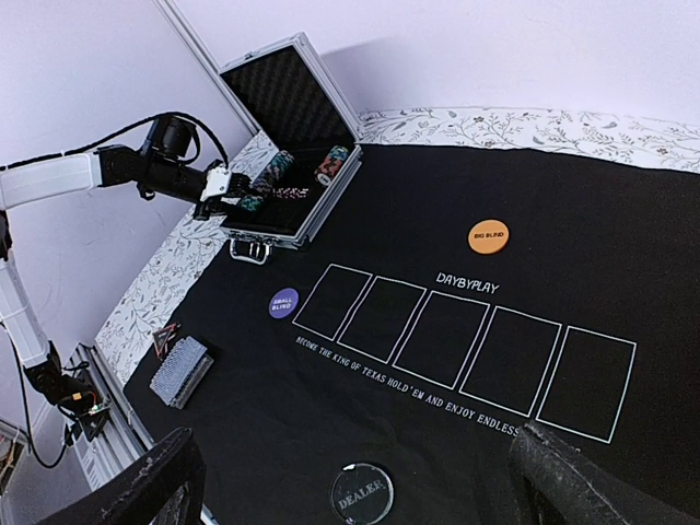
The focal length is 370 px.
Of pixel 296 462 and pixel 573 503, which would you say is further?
pixel 296 462

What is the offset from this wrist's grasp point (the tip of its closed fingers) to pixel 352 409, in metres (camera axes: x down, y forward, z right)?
(0.098, 0.263, -0.001)

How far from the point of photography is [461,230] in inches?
17.22

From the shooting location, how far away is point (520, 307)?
343mm

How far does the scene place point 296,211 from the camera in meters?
0.597

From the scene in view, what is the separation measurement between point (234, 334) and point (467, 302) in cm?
31.7

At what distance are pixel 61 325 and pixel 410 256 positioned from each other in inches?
31.55

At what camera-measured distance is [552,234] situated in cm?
37.3

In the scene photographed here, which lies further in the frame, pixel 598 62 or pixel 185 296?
pixel 185 296

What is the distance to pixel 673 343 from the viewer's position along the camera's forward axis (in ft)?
0.798

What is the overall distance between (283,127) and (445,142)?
1.003 feet

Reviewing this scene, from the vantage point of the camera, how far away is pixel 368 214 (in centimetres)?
52.9

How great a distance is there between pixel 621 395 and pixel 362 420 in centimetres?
24.4

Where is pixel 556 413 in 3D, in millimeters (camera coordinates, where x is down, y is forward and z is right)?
(131, 267, 174)

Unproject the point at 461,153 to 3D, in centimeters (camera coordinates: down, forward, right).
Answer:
(-15.8, 52.3, 16.1)

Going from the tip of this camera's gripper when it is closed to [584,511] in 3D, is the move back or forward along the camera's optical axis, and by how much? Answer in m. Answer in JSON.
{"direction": "back", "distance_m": 0.038}

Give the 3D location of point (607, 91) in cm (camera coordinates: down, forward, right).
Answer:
(-24.5, 41.6, 37.1)

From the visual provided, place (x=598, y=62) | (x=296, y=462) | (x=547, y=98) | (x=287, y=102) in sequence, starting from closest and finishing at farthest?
(x=296, y=462), (x=598, y=62), (x=547, y=98), (x=287, y=102)

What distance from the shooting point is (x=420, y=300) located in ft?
1.323

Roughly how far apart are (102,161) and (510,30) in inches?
24.37

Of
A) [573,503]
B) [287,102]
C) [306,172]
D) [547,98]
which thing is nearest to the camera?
[573,503]

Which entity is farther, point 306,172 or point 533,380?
point 306,172

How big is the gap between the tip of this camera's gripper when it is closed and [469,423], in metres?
0.246

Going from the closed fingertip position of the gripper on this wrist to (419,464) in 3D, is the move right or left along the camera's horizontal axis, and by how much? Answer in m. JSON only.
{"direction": "right", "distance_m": 0.058}

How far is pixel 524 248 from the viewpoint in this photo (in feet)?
1.249

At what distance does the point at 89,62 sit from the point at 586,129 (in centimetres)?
97.3

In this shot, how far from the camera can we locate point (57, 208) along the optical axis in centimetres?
63.6
